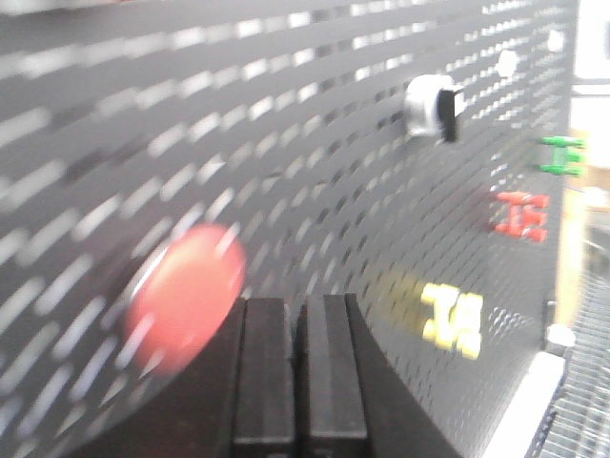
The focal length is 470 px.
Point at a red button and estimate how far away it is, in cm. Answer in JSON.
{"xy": [186, 296], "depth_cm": 16.1}
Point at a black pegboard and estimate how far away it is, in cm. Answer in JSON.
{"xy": [315, 190], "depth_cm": 23.8}
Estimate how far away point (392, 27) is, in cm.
25.9
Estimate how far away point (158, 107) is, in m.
0.163
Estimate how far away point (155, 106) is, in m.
0.162
